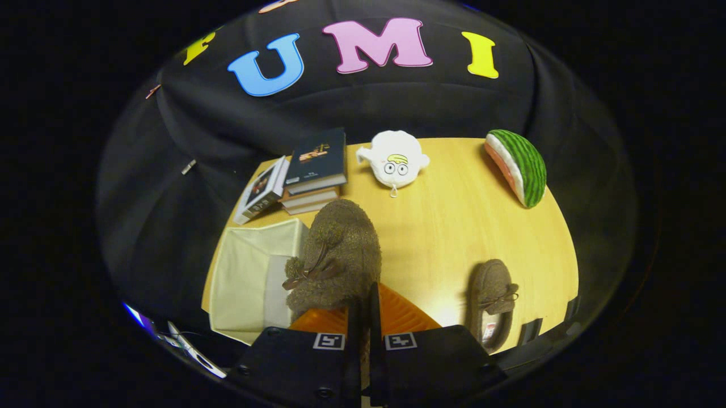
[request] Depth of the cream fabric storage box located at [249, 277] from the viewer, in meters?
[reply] About 0.337 meters.
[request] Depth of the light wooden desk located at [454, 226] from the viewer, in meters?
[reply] About 0.406 meters.
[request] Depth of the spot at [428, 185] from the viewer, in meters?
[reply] About 0.498 meters.
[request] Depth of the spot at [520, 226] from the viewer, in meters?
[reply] About 0.354 meters.
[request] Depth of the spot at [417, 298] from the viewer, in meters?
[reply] About 0.329 meters.
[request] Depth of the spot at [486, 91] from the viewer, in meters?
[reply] About 0.494 meters.
